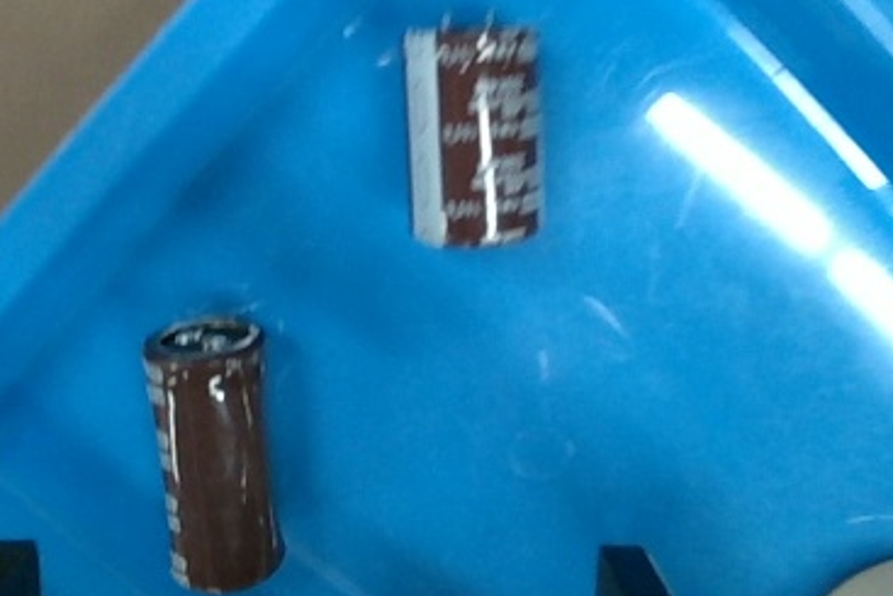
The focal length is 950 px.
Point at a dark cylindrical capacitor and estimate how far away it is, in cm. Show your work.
Pixel: (205, 363)
Edges: (200, 319), (227, 590)
Apparent size = sqrt((227 - 200)^2 + (590 - 319)^2) = 272 px
Actual size: about 6.5 cm
Distance = focal length * actual size / apparent size = 950 * 6.5 / 272 = 22.7 cm
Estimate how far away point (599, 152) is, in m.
0.225
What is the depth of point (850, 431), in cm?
23.8
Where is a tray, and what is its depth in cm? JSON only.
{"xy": [816, 332], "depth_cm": 23.3}
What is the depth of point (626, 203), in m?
0.227
